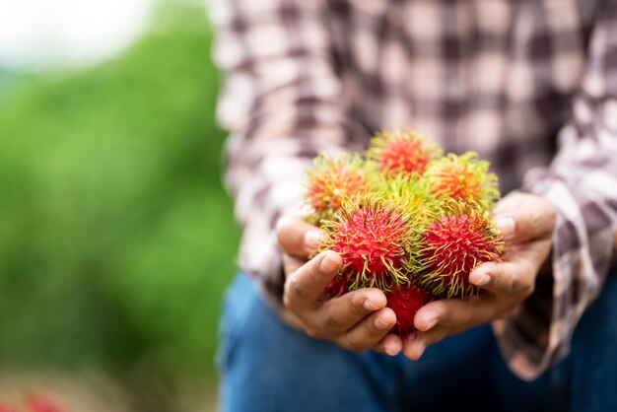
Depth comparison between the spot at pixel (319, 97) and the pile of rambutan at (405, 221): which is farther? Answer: The spot at pixel (319, 97) is more distant.
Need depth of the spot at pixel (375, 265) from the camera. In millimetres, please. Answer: About 802 millimeters from the camera.
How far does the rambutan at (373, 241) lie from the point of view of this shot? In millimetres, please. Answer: The rambutan at (373, 241) sits about 795 millimeters away.
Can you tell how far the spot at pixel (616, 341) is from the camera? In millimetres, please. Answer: Roughly 971 millimeters.
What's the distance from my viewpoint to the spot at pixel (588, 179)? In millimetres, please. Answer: Around 980 millimeters.
